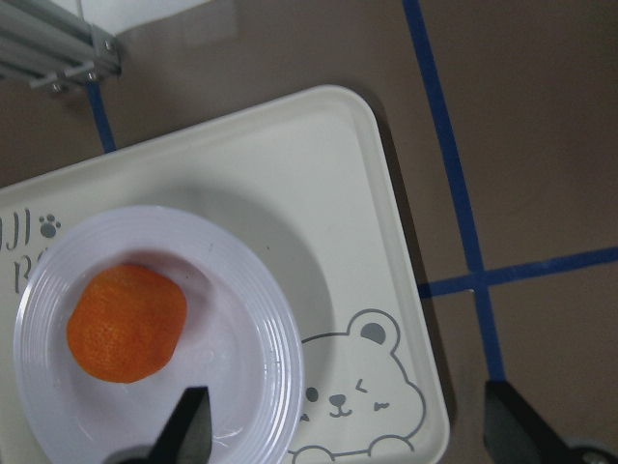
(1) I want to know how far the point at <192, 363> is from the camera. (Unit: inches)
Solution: 13.1
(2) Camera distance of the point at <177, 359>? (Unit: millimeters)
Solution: 336
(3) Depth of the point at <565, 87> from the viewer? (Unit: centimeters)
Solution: 26.8
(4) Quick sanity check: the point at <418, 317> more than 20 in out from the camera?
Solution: No
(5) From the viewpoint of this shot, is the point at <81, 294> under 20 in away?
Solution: Yes
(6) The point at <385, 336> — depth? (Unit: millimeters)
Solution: 299
